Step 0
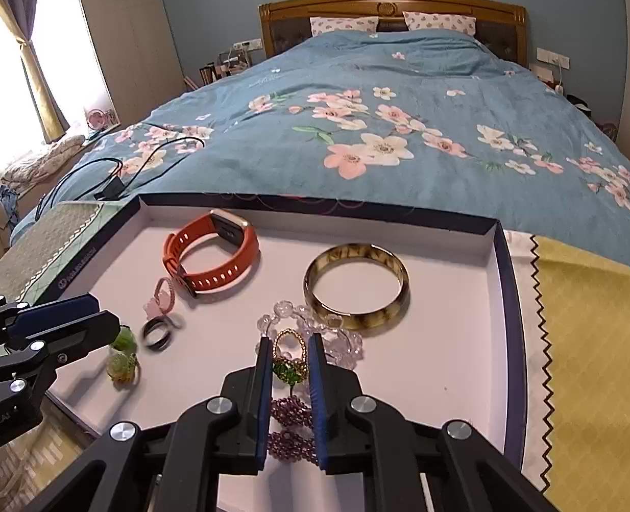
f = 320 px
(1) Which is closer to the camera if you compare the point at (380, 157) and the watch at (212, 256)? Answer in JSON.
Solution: {"answer": "watch at (212, 256)"}
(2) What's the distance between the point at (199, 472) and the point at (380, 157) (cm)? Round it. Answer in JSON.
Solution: {"answer_cm": 45}
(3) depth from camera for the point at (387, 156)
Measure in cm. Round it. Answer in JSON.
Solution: {"answer_cm": 44}
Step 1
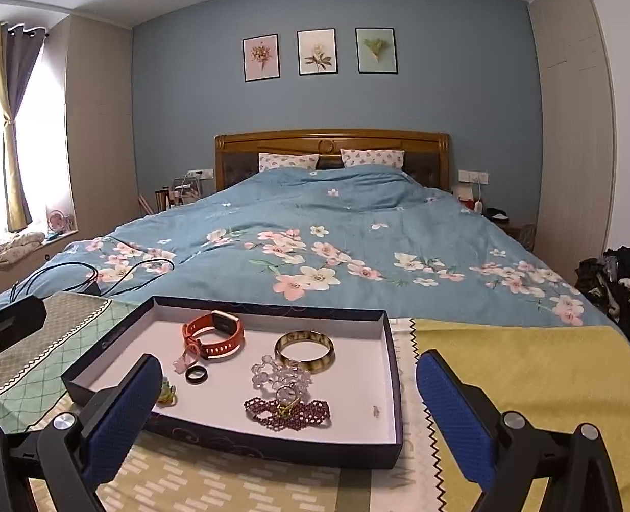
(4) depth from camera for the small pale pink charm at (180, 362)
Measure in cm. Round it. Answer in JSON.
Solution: {"answer_cm": 28}
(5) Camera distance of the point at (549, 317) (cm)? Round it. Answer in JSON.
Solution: {"answer_cm": 51}
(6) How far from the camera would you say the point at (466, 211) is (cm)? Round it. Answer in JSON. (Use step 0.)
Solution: {"answer_cm": 35}
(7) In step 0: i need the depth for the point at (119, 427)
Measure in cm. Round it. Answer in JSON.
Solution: {"answer_cm": 6}
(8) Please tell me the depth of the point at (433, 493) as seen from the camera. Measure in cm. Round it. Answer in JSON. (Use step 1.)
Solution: {"answer_cm": 16}
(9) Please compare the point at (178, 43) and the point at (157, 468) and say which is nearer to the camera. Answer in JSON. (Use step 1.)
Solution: {"answer": "point at (157, 468)"}
